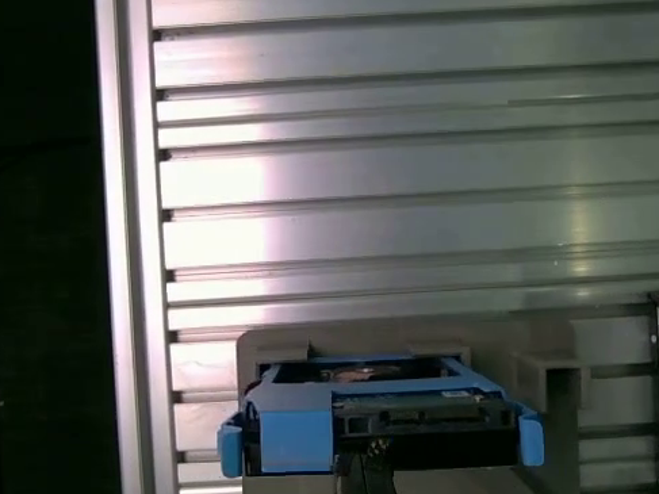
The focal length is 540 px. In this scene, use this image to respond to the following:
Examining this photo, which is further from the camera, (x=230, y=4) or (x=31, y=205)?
(x=31, y=205)

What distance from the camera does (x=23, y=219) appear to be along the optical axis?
1164 mm

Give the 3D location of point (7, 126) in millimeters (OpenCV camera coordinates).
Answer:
(-708, -264, 1175)

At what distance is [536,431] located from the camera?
0.186 meters

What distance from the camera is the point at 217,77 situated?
1.161 ft

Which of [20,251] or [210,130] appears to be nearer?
[210,130]

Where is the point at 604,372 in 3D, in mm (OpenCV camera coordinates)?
(180, 83, 346)

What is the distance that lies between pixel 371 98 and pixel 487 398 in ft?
0.706

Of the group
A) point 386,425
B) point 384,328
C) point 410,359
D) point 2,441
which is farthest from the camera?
point 2,441

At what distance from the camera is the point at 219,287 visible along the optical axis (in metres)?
0.349

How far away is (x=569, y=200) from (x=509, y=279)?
0.065 metres

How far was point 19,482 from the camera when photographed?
1140 mm

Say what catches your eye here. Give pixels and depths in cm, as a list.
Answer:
- disk (370, 409): 19.6 cm

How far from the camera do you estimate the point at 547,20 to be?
353 millimetres

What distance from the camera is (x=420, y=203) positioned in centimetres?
35.0

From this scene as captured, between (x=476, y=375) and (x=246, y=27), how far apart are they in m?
0.261

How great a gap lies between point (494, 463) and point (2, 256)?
4.080ft

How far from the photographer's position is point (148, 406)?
0.348 m
